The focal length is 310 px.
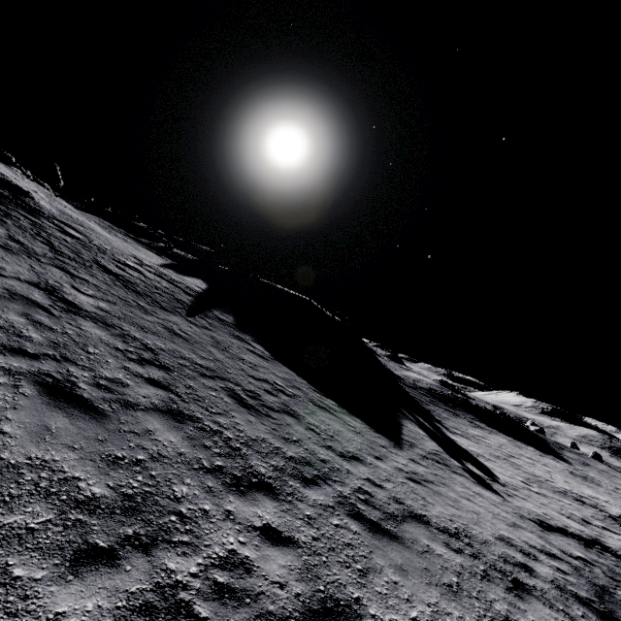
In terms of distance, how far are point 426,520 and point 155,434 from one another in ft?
20.8

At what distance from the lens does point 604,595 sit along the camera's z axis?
25.9 feet

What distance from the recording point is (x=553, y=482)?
2059cm

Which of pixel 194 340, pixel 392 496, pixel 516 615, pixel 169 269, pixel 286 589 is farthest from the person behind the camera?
pixel 169 269

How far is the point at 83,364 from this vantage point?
616cm

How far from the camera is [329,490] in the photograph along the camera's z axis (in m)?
6.48

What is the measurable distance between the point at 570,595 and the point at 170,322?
44.4 feet

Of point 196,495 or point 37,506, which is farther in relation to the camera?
point 196,495

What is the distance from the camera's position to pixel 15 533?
2932 mm

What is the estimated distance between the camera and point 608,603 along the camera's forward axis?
7.58 metres

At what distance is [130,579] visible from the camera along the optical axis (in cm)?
305

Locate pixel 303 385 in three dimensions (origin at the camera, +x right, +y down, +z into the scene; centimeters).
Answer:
(-31, 323, 1333)

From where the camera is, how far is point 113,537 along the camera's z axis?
132 inches

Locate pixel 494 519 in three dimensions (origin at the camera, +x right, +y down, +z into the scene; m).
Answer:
(5.55, 6.31, 9.38)

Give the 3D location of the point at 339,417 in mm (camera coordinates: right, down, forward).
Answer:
(1077, 4036, 11688)

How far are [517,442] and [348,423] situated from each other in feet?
112

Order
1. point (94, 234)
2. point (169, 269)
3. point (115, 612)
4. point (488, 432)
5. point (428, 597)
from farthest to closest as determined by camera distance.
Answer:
1. point (488, 432)
2. point (169, 269)
3. point (94, 234)
4. point (428, 597)
5. point (115, 612)

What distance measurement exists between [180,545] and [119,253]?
66.1 ft

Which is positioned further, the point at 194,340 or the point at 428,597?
the point at 194,340

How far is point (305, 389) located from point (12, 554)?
34.4 feet

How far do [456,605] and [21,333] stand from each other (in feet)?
29.8

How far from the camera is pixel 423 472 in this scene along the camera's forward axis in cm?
1058

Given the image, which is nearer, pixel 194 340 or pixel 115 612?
pixel 115 612
